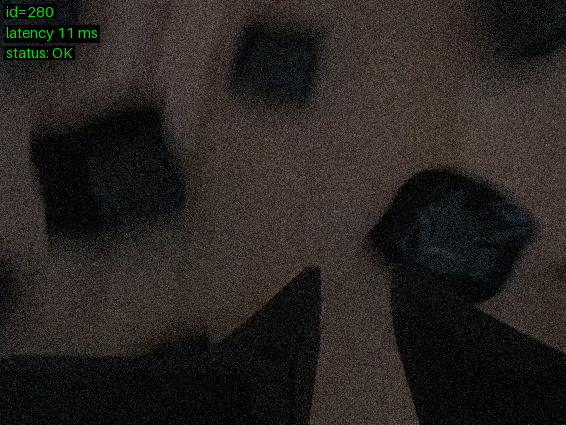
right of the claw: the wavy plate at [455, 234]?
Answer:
Yes
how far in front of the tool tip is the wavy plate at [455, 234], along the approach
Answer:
131 millimeters
